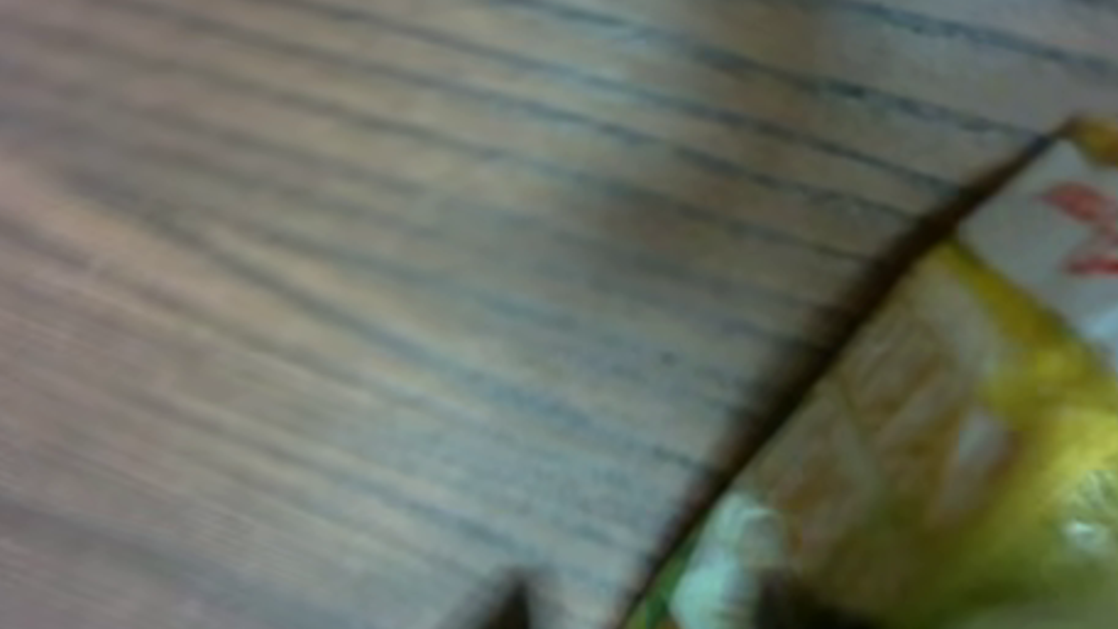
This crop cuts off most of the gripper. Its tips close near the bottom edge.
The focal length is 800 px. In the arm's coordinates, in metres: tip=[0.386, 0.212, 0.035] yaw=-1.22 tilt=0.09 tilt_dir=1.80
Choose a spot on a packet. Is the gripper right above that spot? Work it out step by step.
Packet: pixel (1082, 480)
Where the gripper would land: (661, 434)
Error right in the image: about 0.046 m
Error up in the image: about 0.023 m, after correcting for the viewing angle (in raw pixels, the point is below the landing spot)
Image right, in the arm's axes = (cos(yaw), sin(yaw)) = (cos(-1.22), sin(-1.22)) = (0.344, -0.939)
Image up, in the arm's axes = (-sin(yaw), cos(yaw)) = (0.939, 0.344)
Move = error right * image right + error up * image up = 0.046 * (0.344, -0.939) + 0.023 * (0.939, 0.344) = (0.037, -0.035) m
Target = tip + move = (0.386, 0.212) + (0.037, -0.035) = (0.423, 0.177) m
Length of the move = sqrt(0.037^2 + (-0.035)^2) = 0.051 m
Lined up (within 0.02 m)? 0.051 >= 0.02, so no
